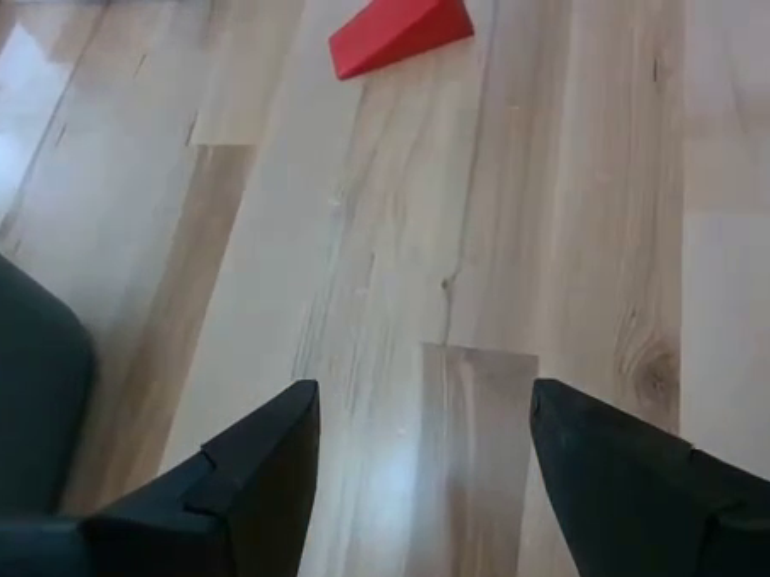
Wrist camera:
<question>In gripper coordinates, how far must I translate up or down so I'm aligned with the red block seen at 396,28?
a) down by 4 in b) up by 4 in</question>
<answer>b) up by 4 in</answer>
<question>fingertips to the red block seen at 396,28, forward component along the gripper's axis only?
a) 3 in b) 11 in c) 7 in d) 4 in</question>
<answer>c) 7 in</answer>
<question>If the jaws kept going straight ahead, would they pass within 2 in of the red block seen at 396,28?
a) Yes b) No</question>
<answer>b) No</answer>
